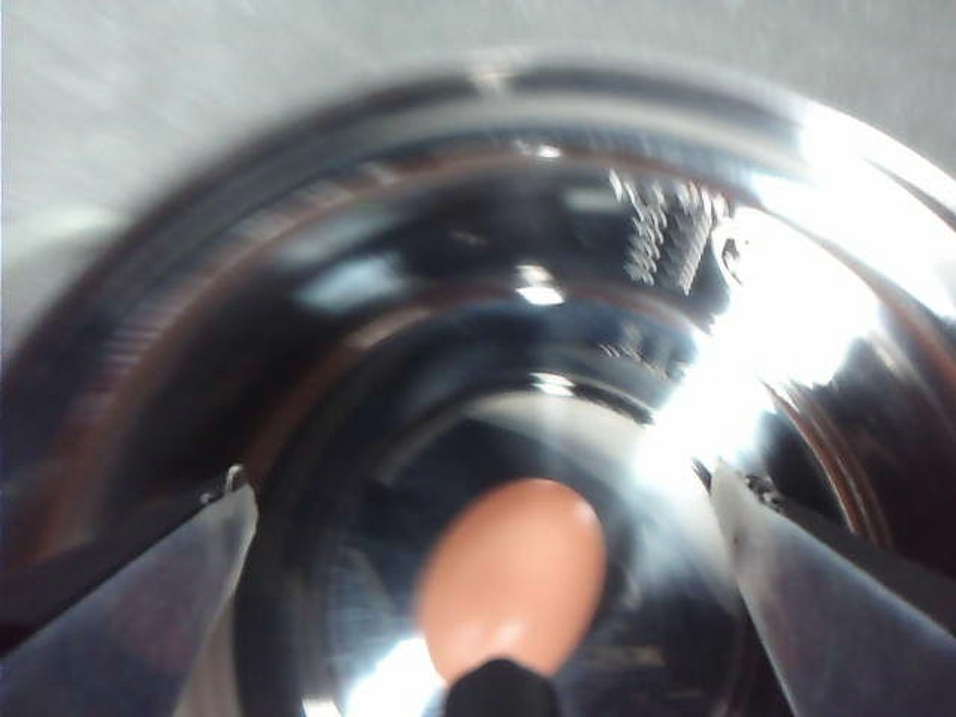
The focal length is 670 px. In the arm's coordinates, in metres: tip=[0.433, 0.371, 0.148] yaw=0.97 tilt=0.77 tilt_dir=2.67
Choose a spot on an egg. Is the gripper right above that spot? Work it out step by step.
Egg: pixel (513, 575)
Going straight down, the gripper lands at: (504, 515)
Offset right in the image ≈ 0.001 m
Offset up in the image ≈ -0.014 m
Image right, in the arm's axes = (cos(yaw), sin(yaw)) = (cos(0.97), sin(0.97)) = (0.565, 0.825)
Image up, in the arm's axes = (-sin(yaw), cos(yaw)) = (-0.825, 0.565)
Move = offset right × image right + offset up × image up = 0.001 × (0.565, 0.825) + (-0.014) × (-0.825, 0.565) = (0.012, -0.007) m
Goal = tip + move = (0.433, 0.371) + (0.012, -0.007) = (0.445, 0.364) m
Length of the move = √(0.012² + (-0.007)²) = 0.014 m
Lined up (within 0.02 m)? 0.014 < 0.02, so yes
